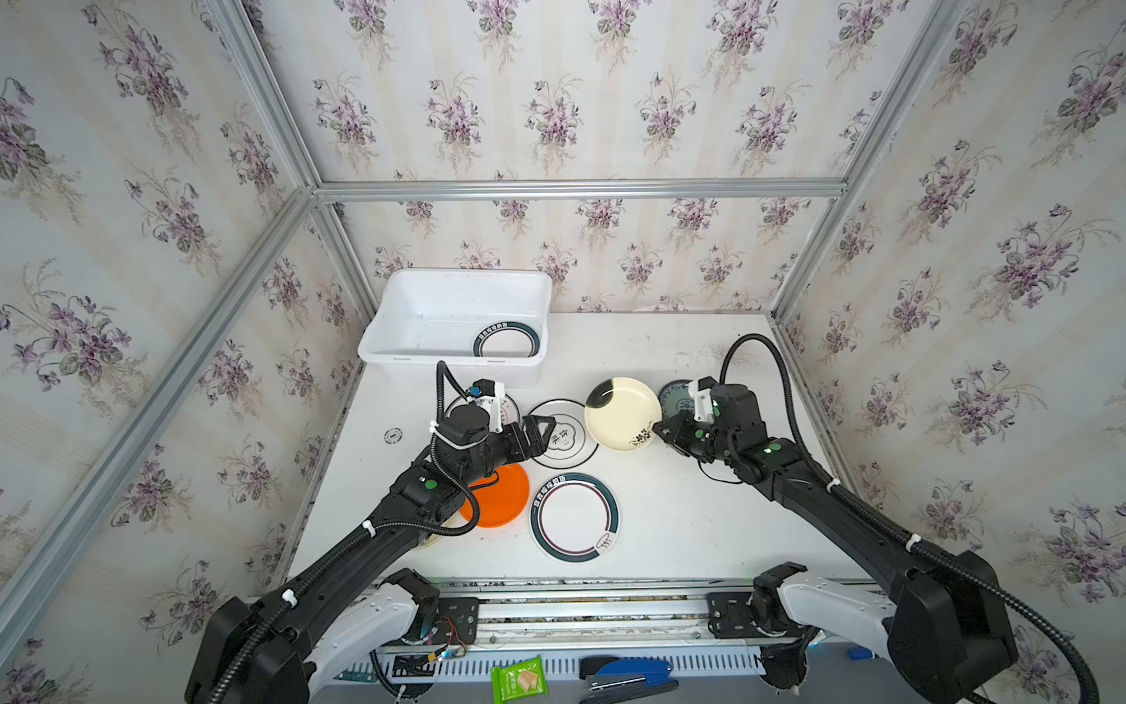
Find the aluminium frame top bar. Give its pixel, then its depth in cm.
(326, 192), 95.3 cm
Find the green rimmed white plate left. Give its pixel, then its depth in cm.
(575, 518), 85.5 cm
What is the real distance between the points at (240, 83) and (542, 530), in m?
0.994
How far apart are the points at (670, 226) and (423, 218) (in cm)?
63.4
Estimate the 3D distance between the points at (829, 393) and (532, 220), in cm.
87.5
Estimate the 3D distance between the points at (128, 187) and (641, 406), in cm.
85.5
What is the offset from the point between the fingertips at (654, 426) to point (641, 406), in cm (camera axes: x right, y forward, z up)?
-2.2, 1.7, 3.7
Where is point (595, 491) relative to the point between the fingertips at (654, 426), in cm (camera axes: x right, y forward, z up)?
-11.2, 5.0, -14.2
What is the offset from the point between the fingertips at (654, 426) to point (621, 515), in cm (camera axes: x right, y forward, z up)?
-6.3, 1.5, -17.9
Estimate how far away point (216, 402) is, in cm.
71.4
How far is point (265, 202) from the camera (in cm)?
83.5
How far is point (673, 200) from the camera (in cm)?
105.8
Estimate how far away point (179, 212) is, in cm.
65.1
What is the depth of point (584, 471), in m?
0.924
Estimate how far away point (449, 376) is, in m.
0.684
